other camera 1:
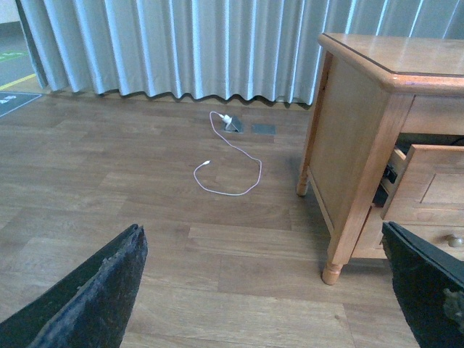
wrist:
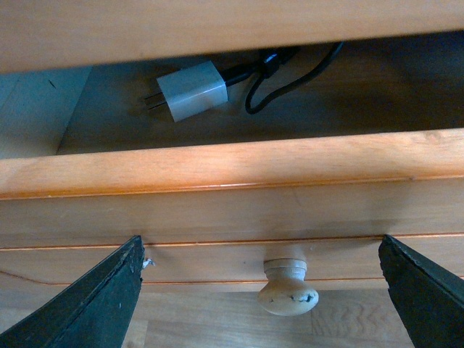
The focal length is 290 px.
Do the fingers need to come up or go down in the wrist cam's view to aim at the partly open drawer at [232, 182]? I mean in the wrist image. up
